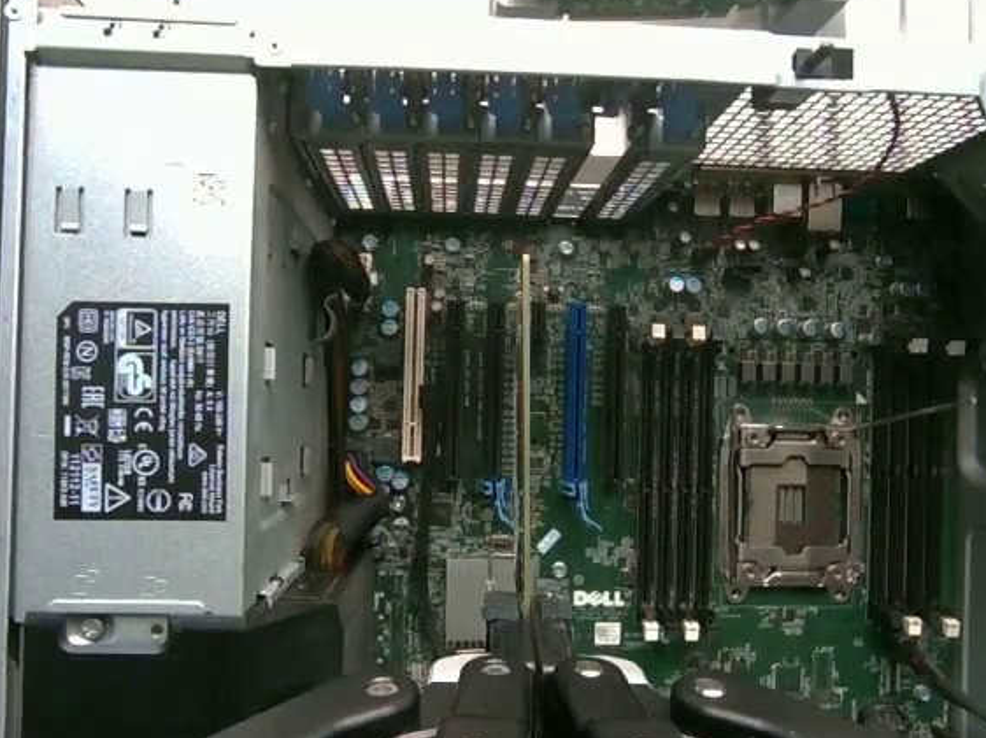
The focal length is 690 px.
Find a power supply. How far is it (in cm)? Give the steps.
Location: (139, 416)
Endpoints: (167, 615), (181, 73)
Size in the image = √((181 − 167)² + (615 − 73)²) = 542 px
Real size ≈ 16.1 cm
Distance from the camera = focal length × real size / size in the image = 690 × 16.1 / 542 = 20.5 cm
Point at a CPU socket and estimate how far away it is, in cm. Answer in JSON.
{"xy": [786, 505], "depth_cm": 35.9}
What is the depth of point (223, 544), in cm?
20.5
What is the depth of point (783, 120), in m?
0.27
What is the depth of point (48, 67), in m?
0.20
